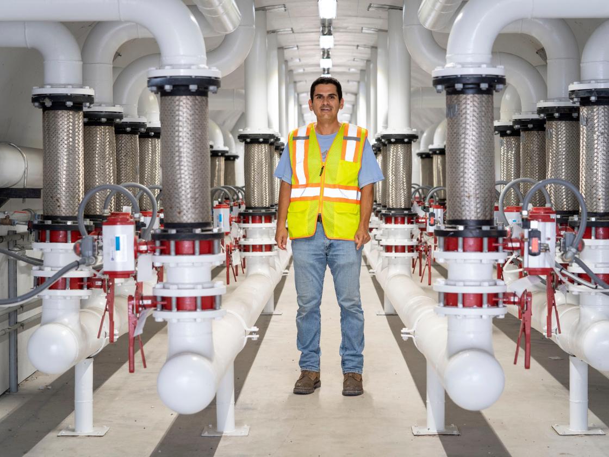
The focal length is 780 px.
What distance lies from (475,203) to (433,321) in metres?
0.94

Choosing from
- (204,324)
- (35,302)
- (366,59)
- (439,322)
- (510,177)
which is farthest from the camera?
(366,59)

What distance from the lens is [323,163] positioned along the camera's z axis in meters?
4.07

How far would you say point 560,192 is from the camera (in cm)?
475

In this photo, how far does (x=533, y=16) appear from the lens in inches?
128

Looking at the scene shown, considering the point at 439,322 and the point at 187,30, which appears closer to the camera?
the point at 187,30

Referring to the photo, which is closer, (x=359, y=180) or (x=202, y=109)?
(x=202, y=109)

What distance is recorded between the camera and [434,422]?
3772 mm

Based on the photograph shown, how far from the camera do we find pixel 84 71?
4.91 meters

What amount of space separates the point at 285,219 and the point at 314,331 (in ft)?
2.05

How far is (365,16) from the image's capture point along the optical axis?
887cm

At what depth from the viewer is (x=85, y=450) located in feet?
11.9

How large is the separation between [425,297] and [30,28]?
2777 millimetres

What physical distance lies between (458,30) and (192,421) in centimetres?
233

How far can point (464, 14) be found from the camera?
3.22 metres

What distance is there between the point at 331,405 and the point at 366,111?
988 cm

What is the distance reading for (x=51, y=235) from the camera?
3883mm

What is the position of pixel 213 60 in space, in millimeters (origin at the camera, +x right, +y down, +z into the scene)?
(-715, -1326, 6194)

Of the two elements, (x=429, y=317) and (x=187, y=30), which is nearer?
(x=187, y=30)

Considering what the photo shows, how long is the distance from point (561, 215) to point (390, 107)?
3.41 metres

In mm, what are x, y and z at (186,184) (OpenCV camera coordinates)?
(-480, -179, 3200)

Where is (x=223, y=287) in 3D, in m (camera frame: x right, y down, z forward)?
(-0.34, 0.25, 3.31)

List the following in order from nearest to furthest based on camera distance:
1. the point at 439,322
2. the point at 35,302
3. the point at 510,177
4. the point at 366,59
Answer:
the point at 439,322, the point at 35,302, the point at 510,177, the point at 366,59
